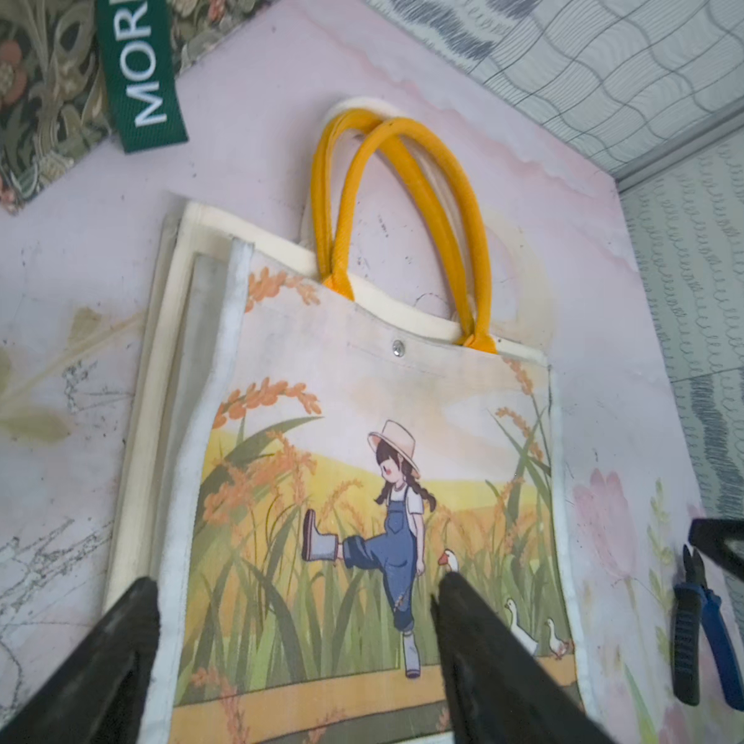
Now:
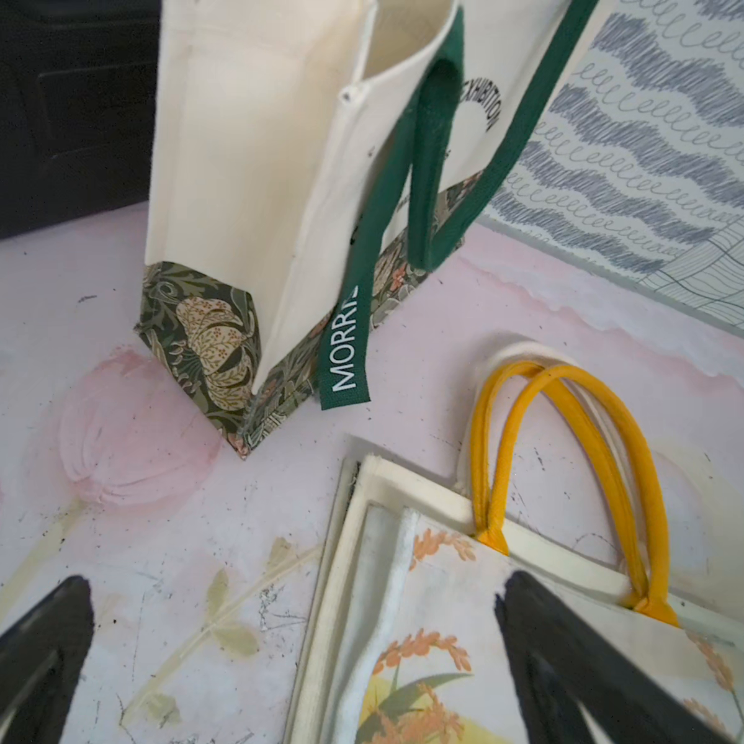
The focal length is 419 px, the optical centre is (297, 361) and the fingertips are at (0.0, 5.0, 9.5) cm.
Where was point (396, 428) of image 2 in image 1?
[229, 188]
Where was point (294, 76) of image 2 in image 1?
out of view
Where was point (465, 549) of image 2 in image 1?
[308, 293]
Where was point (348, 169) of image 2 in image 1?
out of view
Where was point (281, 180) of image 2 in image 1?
out of view
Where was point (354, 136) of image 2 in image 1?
out of view
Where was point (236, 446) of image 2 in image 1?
out of view
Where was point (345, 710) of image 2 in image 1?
[183, 467]
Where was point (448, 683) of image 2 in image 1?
[299, 426]
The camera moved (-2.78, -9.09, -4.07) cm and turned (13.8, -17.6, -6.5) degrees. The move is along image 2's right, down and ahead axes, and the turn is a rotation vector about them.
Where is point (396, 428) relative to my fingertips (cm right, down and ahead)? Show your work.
Same point in image 1: (229, 188)
Lens distortion: small, but non-square pixels can throw off triangulation
Depth ≈ 34.7 cm
Right of the camera ≈ 8.1 cm
Down from the camera ≈ 5.2 cm
Offset = (right, down, depth) - fingertips = (8.1, 5.2, 34.7) - (0.0, 5.0, 9.5) = (8.1, 0.2, 25.2) cm
Would closing now pinch that exact spot? no
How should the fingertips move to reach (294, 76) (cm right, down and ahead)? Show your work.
Same point in image 1: out of view, so can't triangulate
Depth ≈ 14.5 cm
Right of the camera ≈ -0.1 cm
Down from the camera ≈ -9.3 cm
Offset = (right, down, depth) - fingertips = (-0.1, -9.3, 14.5) - (0.0, 5.0, 9.5) = (-0.1, -14.3, 5.0) cm
Would closing now pinch that exact spot? no
